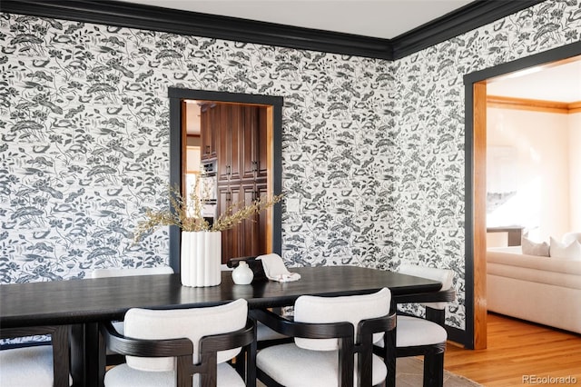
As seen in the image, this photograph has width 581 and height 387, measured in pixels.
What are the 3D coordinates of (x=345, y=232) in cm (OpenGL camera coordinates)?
(55, -39, -535)

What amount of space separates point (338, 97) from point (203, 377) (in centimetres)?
374

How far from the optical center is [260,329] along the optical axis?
3096 millimetres

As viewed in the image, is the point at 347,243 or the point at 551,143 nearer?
the point at 347,243

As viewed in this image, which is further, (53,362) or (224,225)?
(224,225)

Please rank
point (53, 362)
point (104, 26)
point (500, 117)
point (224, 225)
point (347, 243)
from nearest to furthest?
point (53, 362) → point (224, 225) → point (104, 26) → point (347, 243) → point (500, 117)

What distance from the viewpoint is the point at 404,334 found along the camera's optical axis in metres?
2.84

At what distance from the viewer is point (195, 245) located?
108 inches

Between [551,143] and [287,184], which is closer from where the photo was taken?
[287,184]

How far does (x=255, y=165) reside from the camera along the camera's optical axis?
18.8 ft

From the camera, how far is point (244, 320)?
7.13 ft

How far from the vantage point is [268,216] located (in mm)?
5121

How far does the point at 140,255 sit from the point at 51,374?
240cm

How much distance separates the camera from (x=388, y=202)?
557cm

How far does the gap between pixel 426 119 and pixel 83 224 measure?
127 inches

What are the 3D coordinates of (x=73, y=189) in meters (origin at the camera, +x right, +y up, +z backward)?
(-1.75, 0.03, -4.34)

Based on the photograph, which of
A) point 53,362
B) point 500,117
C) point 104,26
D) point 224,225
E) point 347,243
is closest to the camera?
point 53,362

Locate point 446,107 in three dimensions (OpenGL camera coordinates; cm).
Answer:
(142, 78, -488)

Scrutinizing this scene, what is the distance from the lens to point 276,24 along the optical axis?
4934 millimetres

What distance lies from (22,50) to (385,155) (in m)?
3.45

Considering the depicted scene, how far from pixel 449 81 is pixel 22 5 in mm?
3619

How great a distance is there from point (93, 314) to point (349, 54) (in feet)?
12.9

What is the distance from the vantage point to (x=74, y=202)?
434 cm
